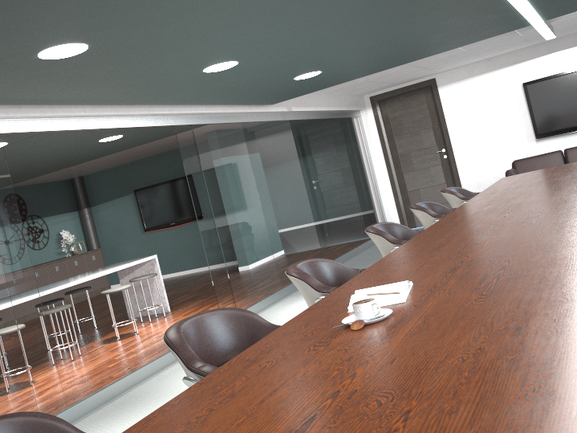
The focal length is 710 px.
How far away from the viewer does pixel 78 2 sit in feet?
9.06

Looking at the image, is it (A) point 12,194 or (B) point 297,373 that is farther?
(A) point 12,194

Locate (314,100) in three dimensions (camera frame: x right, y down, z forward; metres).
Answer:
(0.34, -1.50, 9.15)

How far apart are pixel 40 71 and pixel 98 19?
813mm

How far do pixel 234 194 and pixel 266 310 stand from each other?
3.85ft

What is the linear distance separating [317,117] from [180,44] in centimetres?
549

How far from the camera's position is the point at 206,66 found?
4.73 meters

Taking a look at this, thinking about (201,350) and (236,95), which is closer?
(201,350)

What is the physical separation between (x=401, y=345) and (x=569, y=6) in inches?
212

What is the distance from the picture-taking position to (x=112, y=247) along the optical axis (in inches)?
528

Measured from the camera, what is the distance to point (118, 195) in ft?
43.3

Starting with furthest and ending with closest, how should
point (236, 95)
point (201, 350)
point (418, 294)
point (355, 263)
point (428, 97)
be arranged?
1. point (428, 97)
2. point (355, 263)
3. point (236, 95)
4. point (201, 350)
5. point (418, 294)

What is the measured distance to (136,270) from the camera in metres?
8.55

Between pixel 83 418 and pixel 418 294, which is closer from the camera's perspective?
pixel 418 294

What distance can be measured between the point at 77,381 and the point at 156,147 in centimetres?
621

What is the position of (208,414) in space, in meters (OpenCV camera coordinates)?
(-0.17, 0.41, 1.49)

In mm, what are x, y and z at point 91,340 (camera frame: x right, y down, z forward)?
(-2140, 1345, 7698)

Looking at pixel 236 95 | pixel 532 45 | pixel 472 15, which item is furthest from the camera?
pixel 532 45

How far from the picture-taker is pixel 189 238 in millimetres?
12684

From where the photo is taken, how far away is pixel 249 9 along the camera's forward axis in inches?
139

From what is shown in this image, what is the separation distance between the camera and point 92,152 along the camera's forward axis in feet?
26.6

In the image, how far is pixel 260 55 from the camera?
4838 mm

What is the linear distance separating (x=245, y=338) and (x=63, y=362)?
472cm
